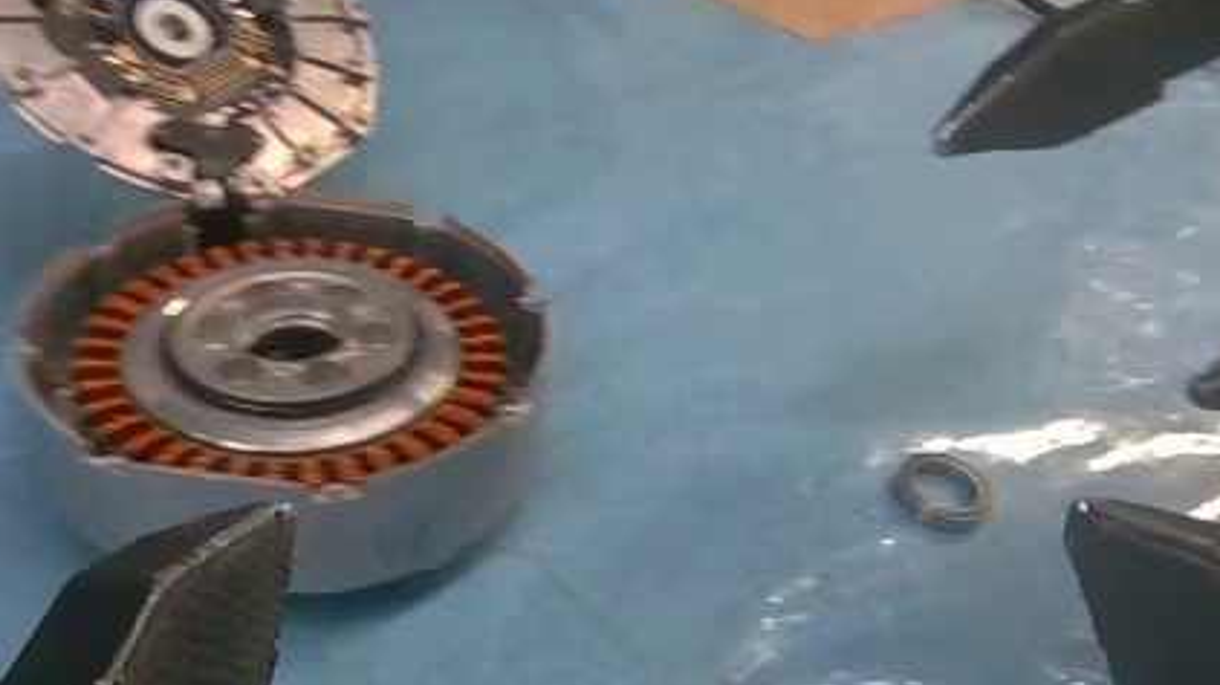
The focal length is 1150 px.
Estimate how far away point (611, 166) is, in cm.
33.4
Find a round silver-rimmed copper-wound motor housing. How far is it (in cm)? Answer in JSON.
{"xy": [336, 365], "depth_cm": 20.0}
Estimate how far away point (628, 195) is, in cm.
32.3
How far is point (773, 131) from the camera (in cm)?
36.6
